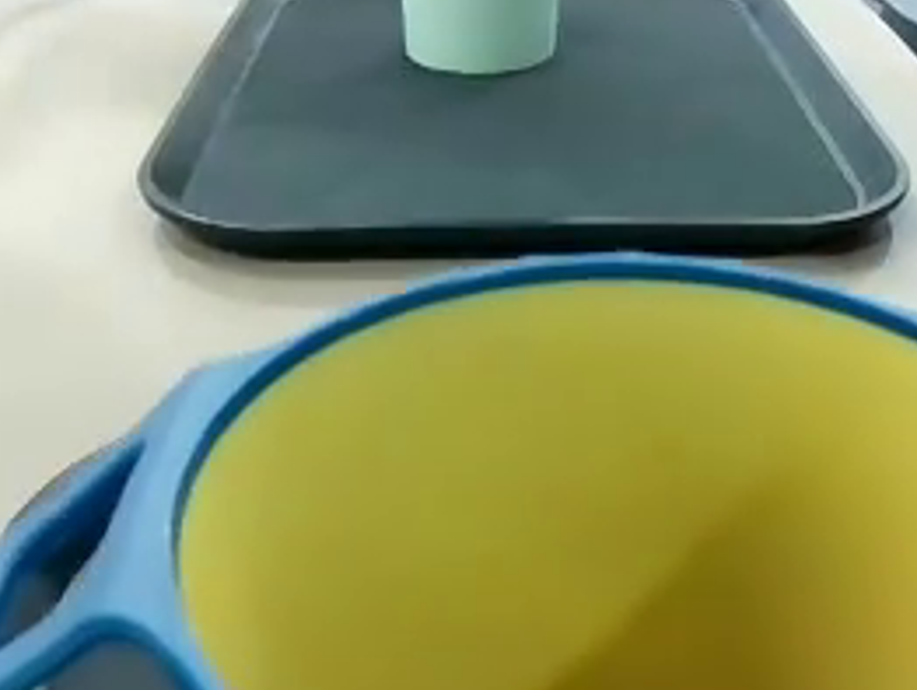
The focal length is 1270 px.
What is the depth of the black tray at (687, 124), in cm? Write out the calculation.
Physical size: about 26.9 cm
Opposite edges: (179, 108), (858, 102)
Apparent size = sqrt((858 - 179)^2 + (108 - 102)^2) = 679 px
Depth = focal length * physical size / apparent size = 1270 * 26.9 / 679 = 50.3 cm
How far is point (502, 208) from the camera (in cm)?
41.6
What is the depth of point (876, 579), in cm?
12.9
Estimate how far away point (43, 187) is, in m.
0.433
